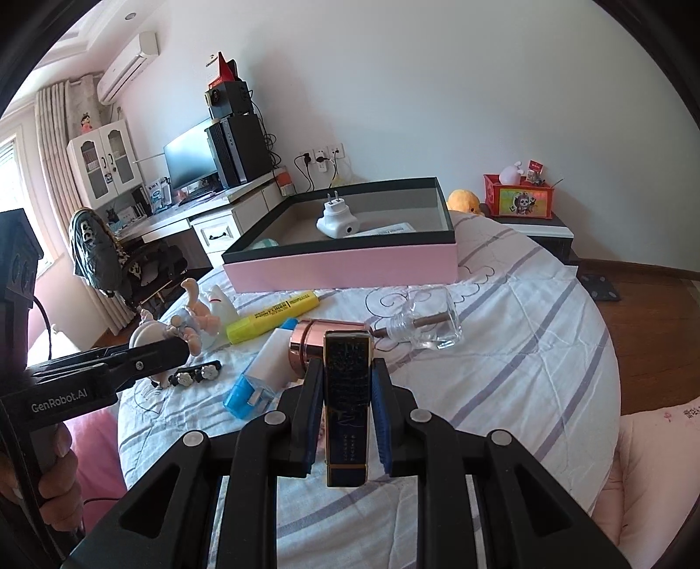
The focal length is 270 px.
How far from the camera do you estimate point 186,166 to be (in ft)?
4.56

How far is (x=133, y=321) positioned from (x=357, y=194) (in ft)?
7.55

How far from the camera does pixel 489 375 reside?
0.17 meters

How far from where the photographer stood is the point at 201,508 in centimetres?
4.3

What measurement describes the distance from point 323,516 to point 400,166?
1443mm

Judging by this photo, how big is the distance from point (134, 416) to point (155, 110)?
7.582 ft

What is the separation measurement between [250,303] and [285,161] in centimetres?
137.3

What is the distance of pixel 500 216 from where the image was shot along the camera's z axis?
1.07 m

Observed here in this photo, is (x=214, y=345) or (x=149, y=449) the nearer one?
(x=149, y=449)

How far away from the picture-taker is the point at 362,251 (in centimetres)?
26.9

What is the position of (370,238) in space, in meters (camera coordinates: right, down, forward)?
(0.026, -0.060, 0.261)

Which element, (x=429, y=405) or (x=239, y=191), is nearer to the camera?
(x=429, y=405)

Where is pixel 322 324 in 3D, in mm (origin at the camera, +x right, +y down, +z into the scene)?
(-16, 18, 196)

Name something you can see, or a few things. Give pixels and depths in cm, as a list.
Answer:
- dark-blue slim box (348, 394): 10.2 cm
- bedspread (503, 350): 18.1 cm

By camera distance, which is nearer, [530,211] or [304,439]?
[304,439]

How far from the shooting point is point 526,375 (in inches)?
6.21

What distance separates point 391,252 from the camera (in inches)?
10.30

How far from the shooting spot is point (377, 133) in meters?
1.19
